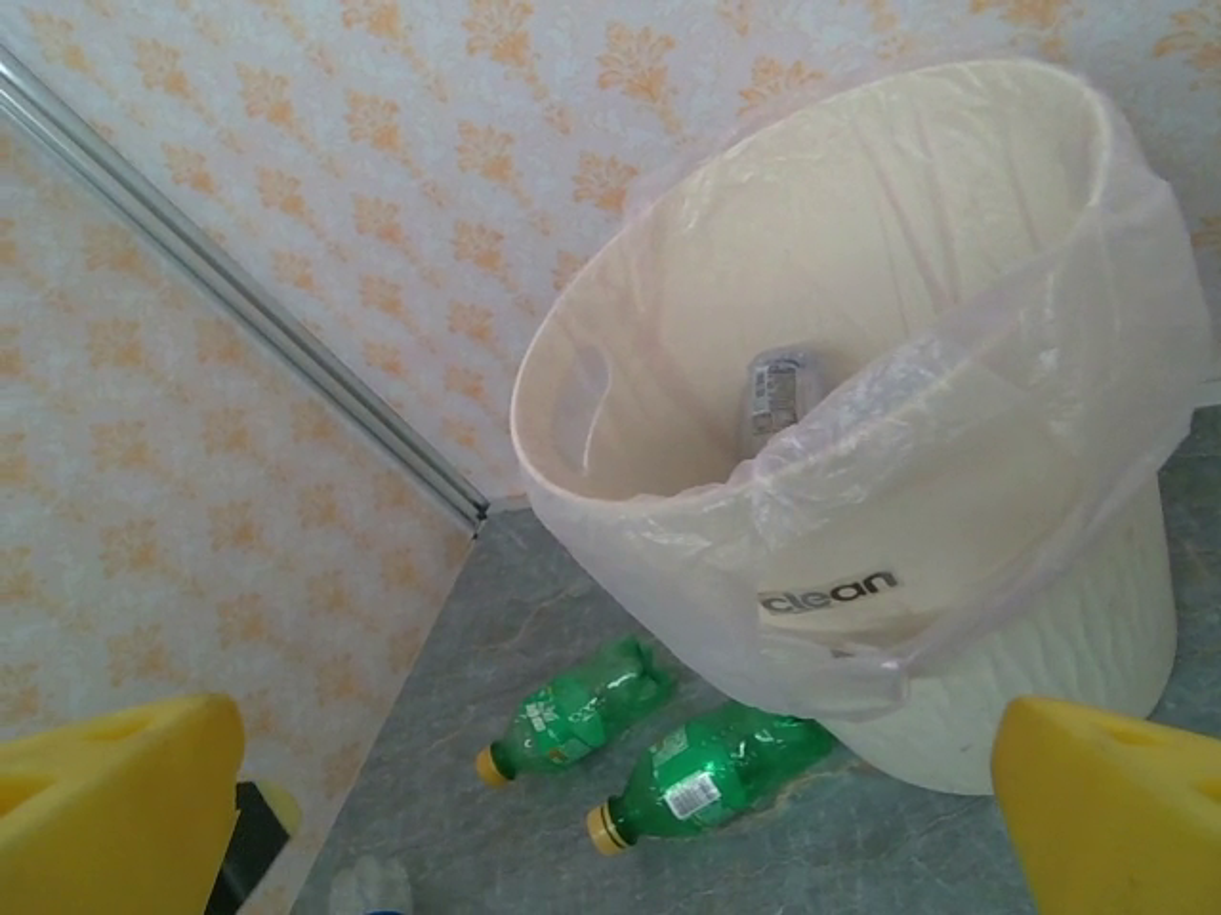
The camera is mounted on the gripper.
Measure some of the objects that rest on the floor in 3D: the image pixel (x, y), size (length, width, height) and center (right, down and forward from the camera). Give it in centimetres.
1. green plastic bottle: [590, 704]; [16.0, 4.2, 6.0]; [-2.5, 20.5, 56.3] cm

